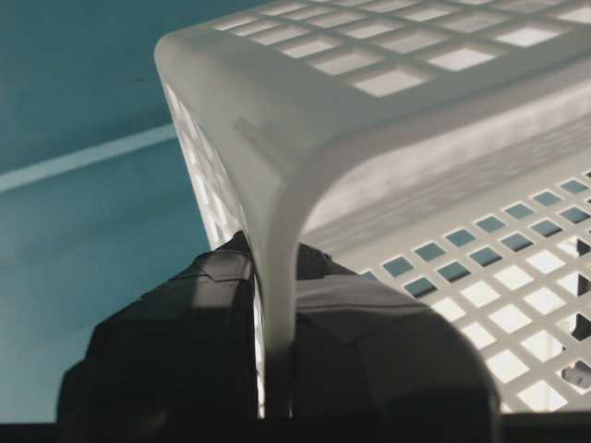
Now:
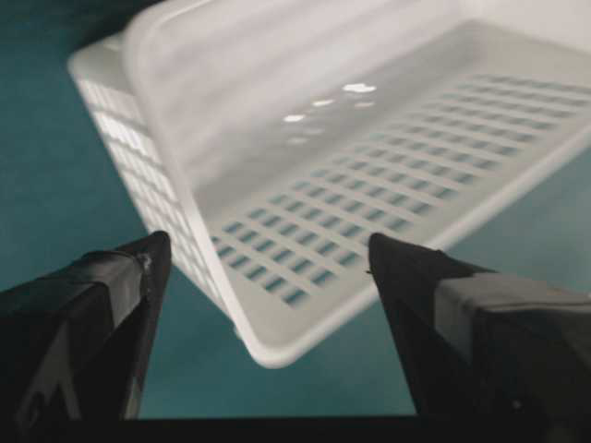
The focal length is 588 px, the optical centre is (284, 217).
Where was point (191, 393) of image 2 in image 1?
[97, 255]
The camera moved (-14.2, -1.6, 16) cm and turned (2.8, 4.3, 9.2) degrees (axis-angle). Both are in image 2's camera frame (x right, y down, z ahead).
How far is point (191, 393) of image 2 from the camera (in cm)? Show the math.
In image 1: (97, 255)
Lens distortion: small
With the camera's turn undone = (97, 255) rotated by (-2.8, -4.3, -9.2) degrees = (57, 319)
Shift in x = 57 - 191 = -134 px
Pixels from centre = 57 - 284 = -227 px
Depth = (focal length · move right - pixels from centre · move ahead) / shift = (588 · (-14.2) - (-227) · 16) / (-134) = (-8349.6 - (-3632)) / (-134) = -4717.6 / (-134) = 35.2 cm
